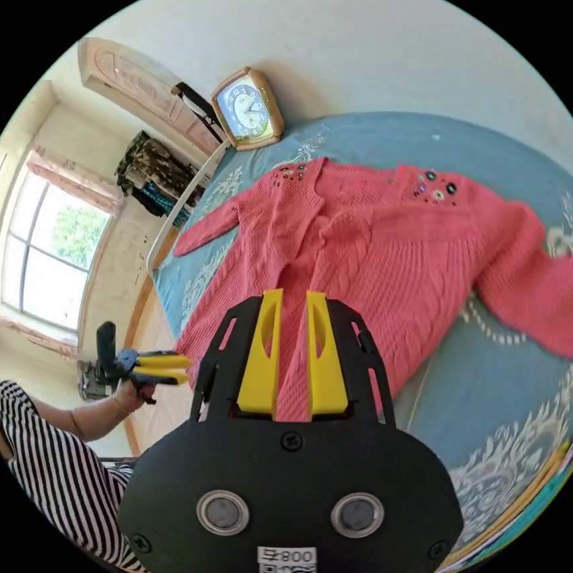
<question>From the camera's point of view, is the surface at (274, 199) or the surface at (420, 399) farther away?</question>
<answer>surface at (274, 199)</answer>
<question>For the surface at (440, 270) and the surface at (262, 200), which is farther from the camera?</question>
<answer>surface at (262, 200)</answer>
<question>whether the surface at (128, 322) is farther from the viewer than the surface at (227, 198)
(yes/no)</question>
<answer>Yes</answer>
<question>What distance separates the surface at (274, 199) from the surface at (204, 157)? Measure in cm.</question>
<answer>183.8</answer>
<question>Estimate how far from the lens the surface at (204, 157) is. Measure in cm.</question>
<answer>163.3</answer>
